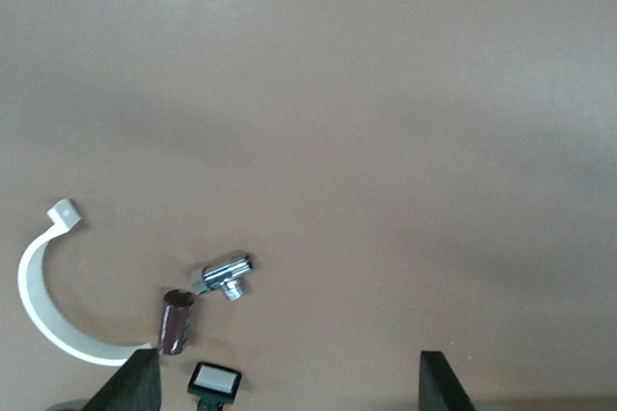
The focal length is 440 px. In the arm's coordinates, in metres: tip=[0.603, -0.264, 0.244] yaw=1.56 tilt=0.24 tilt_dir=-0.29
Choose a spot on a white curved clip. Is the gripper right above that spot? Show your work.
White curved clip: at (35, 293)
Where the gripper would land: (323, 191)
Gap right in the picture ≈ -0.297 m
Gap up in the picture ≈ -0.106 m
Picture right, in the arm's axes = (cos(yaw), sin(yaw)) = (cos(1.56), sin(1.56)) = (0.011, 1.000)
Picture up, in the arm's axes = (-sin(yaw), cos(yaw)) = (-1.000, 0.011)
Move = gap right · picture right + gap up · picture up = -0.297 · (0.011, 1.000) + (-0.106) · (-1.000, 0.011) = (0.103, -0.298) m
Target = tip + move = (0.603, -0.264) + (0.103, -0.298) = (0.706, -0.562) m
Length of the move = √(0.103² + (-0.298)²) = 0.315 m
Lined up (within 0.02 m)? 0.315 ≥ 0.02, so no
